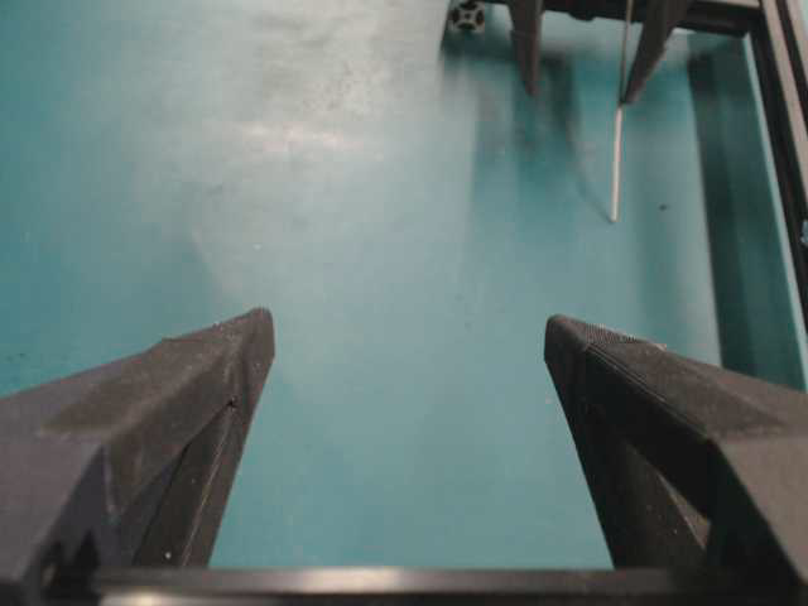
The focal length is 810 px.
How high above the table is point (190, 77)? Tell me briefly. Point (190, 77) is 0 millimetres above the table.
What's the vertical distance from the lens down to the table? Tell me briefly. The lens's height over the table is 265 millimetres.
